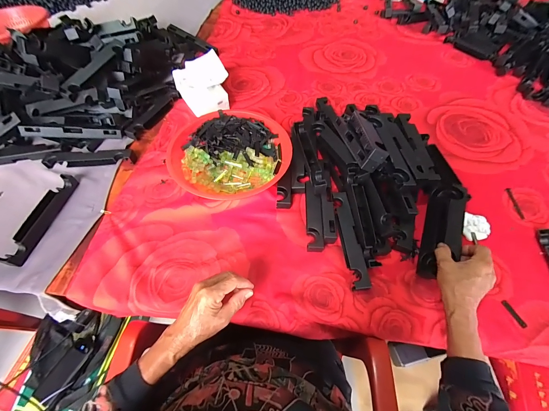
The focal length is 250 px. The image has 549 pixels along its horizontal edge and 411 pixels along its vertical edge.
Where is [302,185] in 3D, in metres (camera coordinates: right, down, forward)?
(0.060, -0.044, 0.543)

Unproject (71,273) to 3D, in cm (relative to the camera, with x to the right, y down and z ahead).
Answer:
(-37.2, 12.5, 45.7)

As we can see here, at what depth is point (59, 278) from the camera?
45.3 centimetres

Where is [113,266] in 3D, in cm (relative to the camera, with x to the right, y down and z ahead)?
(-29.6, 11.3, 45.9)

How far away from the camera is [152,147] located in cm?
62.2

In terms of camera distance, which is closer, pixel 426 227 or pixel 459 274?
pixel 459 274

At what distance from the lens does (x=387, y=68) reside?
2.781 ft

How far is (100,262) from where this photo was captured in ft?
1.504

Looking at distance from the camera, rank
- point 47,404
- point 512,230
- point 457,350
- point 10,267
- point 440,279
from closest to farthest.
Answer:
point 457,350
point 440,279
point 10,267
point 512,230
point 47,404

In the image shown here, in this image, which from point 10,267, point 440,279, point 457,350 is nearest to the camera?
point 457,350

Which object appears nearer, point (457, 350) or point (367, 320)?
point (457, 350)

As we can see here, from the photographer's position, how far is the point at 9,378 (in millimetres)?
728

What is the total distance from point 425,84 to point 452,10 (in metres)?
0.444

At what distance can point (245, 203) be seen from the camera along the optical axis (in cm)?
52.9

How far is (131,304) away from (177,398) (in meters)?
0.168

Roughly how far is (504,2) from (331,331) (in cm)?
147.9

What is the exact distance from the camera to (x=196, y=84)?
66.1 cm

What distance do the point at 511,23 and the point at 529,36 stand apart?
0.088 meters

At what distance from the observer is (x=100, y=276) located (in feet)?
1.463

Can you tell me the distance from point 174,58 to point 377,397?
1050 mm

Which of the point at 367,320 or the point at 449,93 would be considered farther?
the point at 449,93

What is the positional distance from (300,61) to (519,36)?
30.56 inches

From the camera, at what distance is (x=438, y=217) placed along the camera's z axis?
48.1 centimetres
